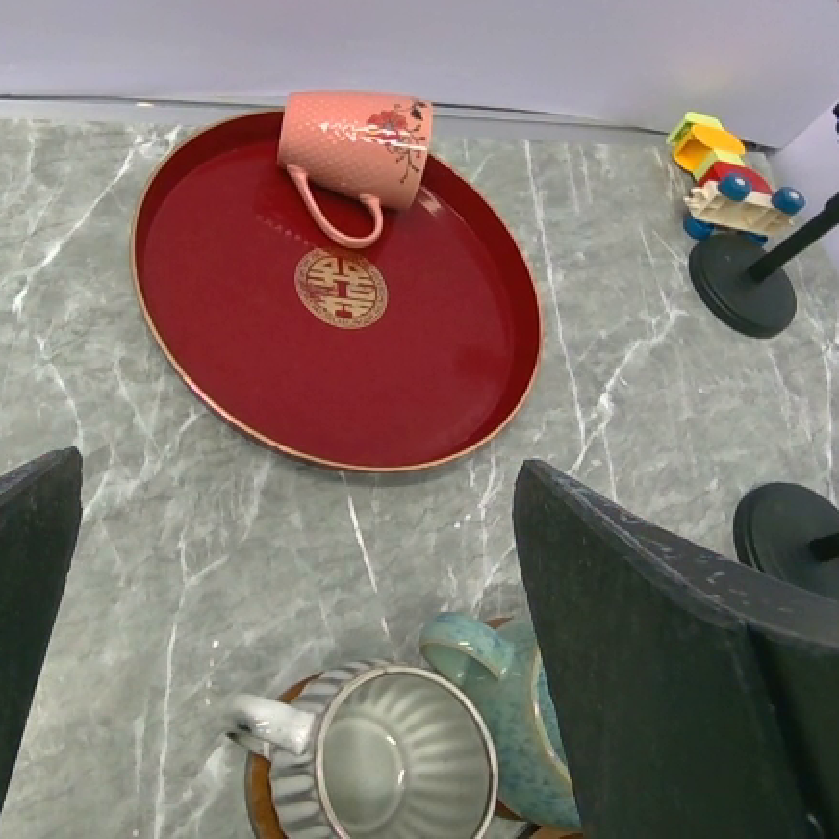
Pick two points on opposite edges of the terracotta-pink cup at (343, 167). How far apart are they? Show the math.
Actual size: about 10.7 cm
Edges: (277, 161), (423, 176)
Size in the image = sqrt((423 - 277)^2 + (176 - 161)^2) = 147 px
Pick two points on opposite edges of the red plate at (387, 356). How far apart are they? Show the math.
Actual size: about 29.6 cm
Edges: (133, 238), (537, 359)
Size in the image = sqrt((537 - 133)^2 + (359 - 238)^2) = 422 px
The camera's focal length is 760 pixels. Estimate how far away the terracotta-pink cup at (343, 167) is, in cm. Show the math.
Depth = focal length * actual size / size in the image = 760 * 10.7 / 147 = 55.3 cm
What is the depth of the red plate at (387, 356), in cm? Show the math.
Depth = focal length * actual size / size in the image = 760 * 29.6 / 422 = 53.3 cm
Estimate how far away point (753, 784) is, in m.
0.067
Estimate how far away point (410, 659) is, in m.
0.439
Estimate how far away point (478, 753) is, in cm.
35.2
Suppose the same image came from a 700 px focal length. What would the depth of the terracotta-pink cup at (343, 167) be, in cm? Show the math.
Depth = focal length * actual size / size in the image = 700 * 10.7 / 147 = 51.0 cm
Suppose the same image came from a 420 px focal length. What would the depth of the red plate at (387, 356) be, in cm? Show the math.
Depth = focal length * actual size / size in the image = 420 * 29.6 / 422 = 29.5 cm
